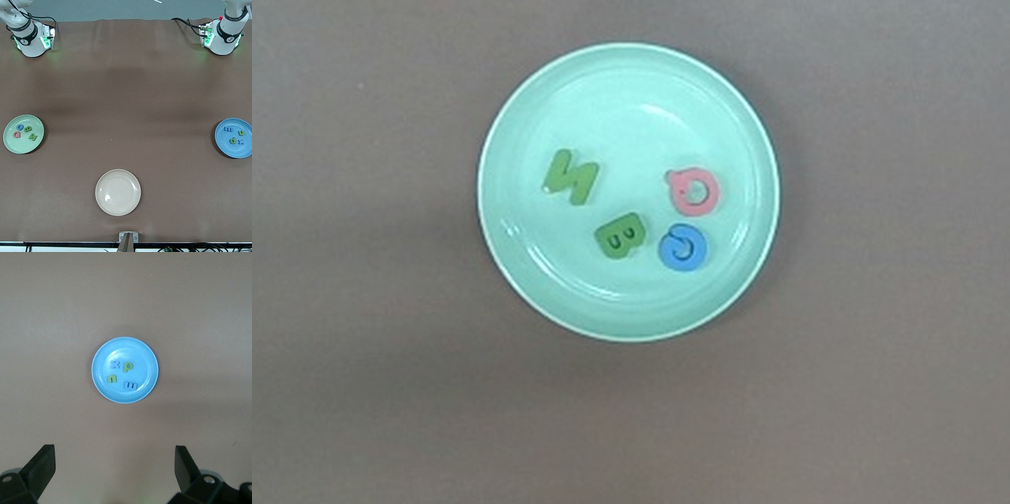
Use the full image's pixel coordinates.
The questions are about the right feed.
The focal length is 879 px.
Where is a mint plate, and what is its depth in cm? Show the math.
Location: (628, 107)
Opposite edges: (476, 192), (779, 192)
Size in the image = 779 - 476 = 303 px
Real size ≈ 19.9 cm
Depth = focal length · real size / size in the image = 879 · 19.9 / 303 = 57.7 cm
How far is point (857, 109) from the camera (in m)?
0.59
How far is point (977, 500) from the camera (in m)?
0.64
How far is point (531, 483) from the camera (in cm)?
64.3
